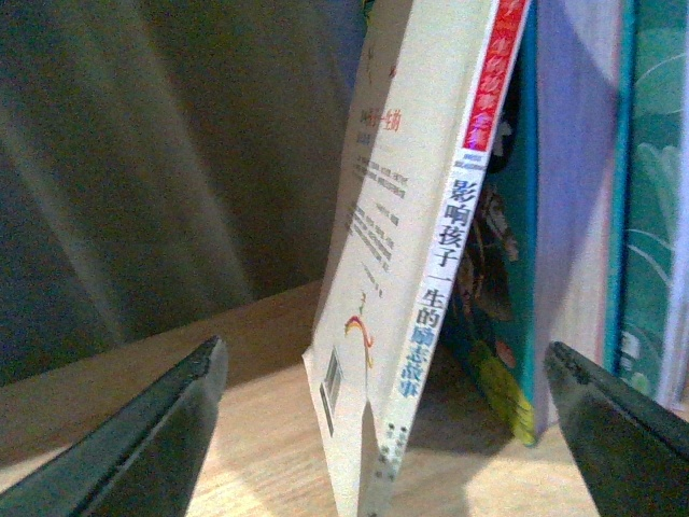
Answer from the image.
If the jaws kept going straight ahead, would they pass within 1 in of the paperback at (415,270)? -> Yes
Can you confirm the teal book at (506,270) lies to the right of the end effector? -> Yes
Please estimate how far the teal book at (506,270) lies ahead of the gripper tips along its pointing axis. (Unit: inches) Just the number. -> 2.6
